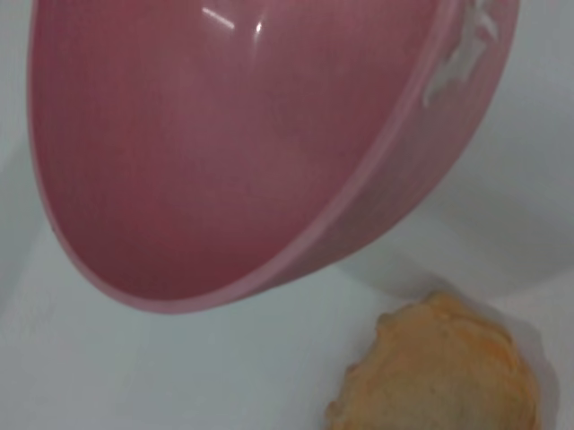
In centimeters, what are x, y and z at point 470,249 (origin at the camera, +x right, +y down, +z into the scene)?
(6.6, 1.2, 20.4)

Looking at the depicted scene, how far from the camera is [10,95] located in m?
0.349

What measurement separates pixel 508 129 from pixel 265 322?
0.125 metres

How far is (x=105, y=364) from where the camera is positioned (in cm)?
24.7

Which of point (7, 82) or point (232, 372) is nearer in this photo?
point (232, 372)

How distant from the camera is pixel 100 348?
0.252 meters

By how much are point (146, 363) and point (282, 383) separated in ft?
0.216

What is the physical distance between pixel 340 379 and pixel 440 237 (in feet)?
0.217

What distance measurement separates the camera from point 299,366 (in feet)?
0.699

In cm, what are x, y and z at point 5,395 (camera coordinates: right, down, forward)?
(-13.8, 8.6, 26.2)

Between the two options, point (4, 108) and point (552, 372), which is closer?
point (552, 372)

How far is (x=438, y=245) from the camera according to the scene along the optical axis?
0.688 feet

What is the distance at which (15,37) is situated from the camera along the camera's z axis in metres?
0.370

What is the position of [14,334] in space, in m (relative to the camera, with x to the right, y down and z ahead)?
(-0.139, 0.059, 0.274)

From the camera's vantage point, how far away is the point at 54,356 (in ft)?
0.852

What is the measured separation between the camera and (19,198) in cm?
31.0

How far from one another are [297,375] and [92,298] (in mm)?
113

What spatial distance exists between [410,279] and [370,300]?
0.057 ft

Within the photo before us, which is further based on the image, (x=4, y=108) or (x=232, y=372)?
(x=4, y=108)

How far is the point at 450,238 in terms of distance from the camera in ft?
0.685

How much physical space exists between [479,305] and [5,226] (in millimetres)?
253
